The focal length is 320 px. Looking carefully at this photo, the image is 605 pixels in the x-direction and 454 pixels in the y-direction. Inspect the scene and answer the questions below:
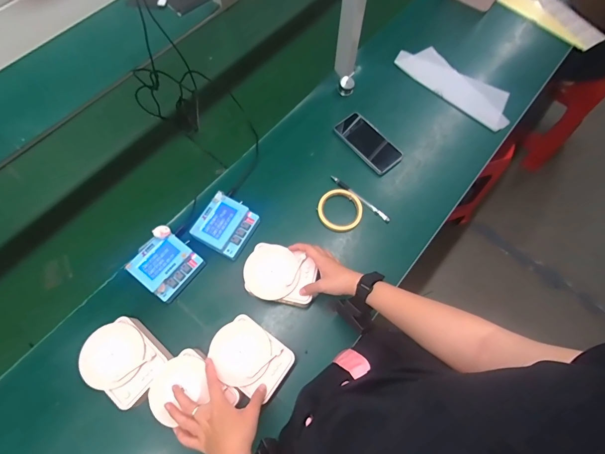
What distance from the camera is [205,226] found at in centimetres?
62.4

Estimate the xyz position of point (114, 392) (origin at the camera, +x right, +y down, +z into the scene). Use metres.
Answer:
(-0.304, 0.268, 0.515)

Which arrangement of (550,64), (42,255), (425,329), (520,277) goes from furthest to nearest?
(520,277), (550,64), (42,255), (425,329)

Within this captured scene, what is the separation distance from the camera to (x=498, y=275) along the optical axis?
1.446 m

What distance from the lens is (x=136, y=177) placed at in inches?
29.18

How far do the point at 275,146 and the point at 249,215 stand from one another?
0.643 feet

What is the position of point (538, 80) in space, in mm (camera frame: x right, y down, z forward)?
(673, -418, 908)

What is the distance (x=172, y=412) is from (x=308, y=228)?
0.394 m

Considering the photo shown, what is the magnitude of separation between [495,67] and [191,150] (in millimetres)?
898

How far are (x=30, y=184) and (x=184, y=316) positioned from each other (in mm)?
518

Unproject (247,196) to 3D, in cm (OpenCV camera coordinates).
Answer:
(-11.8, -6.5, 68.3)

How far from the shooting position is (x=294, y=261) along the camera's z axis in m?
0.595

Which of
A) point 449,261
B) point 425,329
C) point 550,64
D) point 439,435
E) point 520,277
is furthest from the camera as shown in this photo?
point 449,261

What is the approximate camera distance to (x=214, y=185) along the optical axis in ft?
2.241

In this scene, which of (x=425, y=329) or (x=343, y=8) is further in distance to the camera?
(x=343, y=8)

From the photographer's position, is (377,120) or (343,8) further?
(377,120)

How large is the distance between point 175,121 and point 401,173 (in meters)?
0.546

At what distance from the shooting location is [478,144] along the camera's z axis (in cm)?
75.5

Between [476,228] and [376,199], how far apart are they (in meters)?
0.993

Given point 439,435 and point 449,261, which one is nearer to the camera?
point 439,435

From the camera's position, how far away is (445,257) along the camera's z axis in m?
1.567

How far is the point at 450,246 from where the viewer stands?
153.7cm

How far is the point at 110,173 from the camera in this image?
2.387 feet
